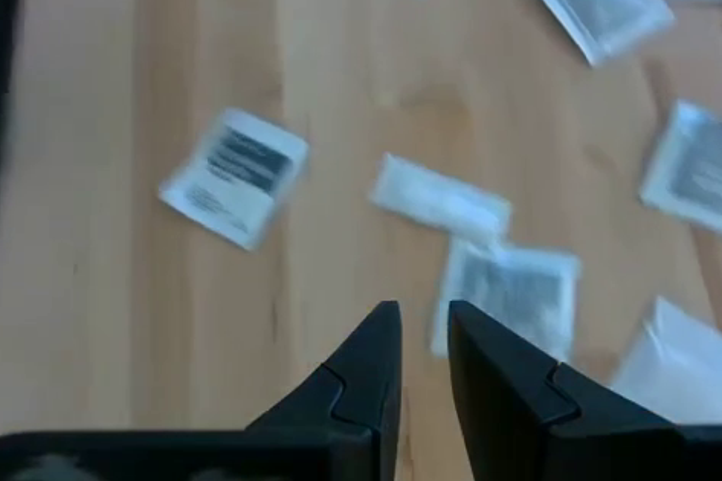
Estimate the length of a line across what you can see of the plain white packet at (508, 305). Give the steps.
Physical span ≈ 5.6 cm
Edges: (441, 296), (574, 314)
Span in the image = √((574 - 441)² + (314 - 296)²) = 134 px
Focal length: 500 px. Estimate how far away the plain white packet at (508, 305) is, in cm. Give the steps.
Depth = focal length × physical span / span in the image = 500 × 5.6 / 134 = 20.9 cm
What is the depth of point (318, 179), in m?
0.23
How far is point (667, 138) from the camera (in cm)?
22.6
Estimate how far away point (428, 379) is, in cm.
20.4
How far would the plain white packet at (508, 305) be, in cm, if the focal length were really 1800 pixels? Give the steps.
Depth = focal length × physical span / span in the image = 1800 × 5.6 / 134 = 75.2 cm
